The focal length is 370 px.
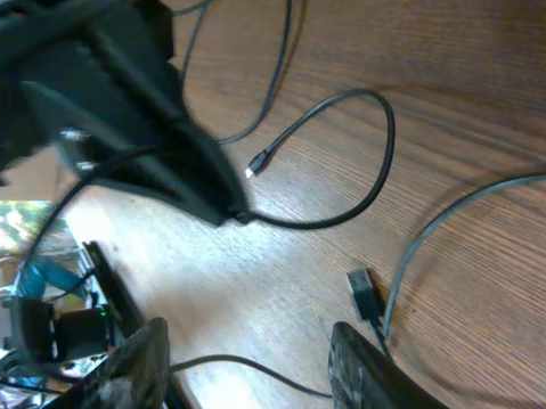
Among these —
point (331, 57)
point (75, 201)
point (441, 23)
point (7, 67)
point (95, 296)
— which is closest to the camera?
point (7, 67)

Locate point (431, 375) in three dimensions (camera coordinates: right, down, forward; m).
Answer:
(0.082, 0.089, 0.197)

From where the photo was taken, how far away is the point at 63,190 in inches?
33.20

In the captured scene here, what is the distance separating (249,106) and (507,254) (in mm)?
217

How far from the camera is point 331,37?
24.8cm

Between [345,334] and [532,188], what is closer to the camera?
[345,334]

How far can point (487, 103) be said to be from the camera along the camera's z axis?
0.178 meters

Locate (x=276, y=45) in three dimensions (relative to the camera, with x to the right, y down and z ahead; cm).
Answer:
(0.2, -12.4, 28.8)

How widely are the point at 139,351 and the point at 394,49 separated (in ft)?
0.680

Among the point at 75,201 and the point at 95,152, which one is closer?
the point at 95,152

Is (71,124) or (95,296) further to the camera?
(95,296)

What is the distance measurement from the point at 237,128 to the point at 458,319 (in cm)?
22.2

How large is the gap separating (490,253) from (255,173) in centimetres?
18.0

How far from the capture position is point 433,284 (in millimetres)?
196

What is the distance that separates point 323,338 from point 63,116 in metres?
0.206

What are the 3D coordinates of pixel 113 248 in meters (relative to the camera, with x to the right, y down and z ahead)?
(-0.250, 0.070, 0.566)

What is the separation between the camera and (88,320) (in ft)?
1.553

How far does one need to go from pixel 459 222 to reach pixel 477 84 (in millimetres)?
67

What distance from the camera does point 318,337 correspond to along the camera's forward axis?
9.99 inches

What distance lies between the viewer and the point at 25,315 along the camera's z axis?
41.2cm

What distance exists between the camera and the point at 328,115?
9.81 inches

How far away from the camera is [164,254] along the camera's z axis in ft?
1.409

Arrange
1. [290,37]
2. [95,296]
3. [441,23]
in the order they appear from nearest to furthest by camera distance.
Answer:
[441,23] < [290,37] < [95,296]
